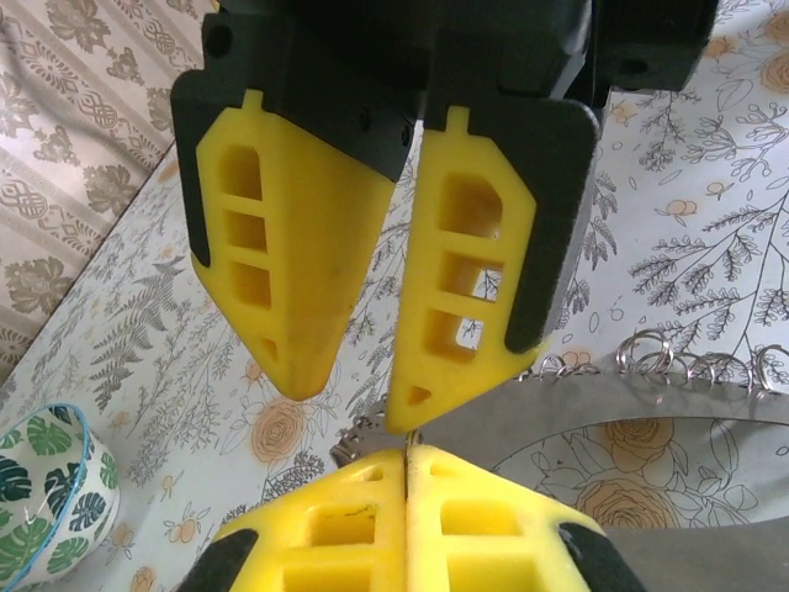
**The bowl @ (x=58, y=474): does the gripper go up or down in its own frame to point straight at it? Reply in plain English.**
For pointing at the bowl @ (x=58, y=474), the required vertical shift in the gripper's frame is down.

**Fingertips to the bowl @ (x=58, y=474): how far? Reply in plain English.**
The Euclidean distance from the gripper fingertips to the bowl @ (x=58, y=474) is 36 centimeters.

